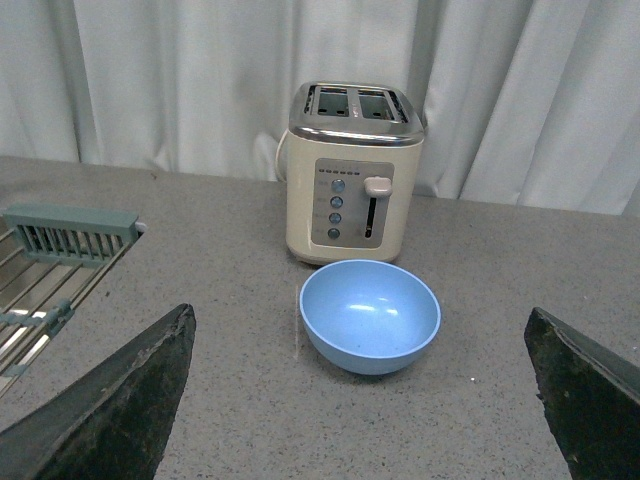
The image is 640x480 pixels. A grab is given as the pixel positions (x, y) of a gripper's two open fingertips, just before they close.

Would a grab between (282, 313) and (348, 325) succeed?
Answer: Yes

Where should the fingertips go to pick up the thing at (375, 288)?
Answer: [[281, 303], [356, 321]]

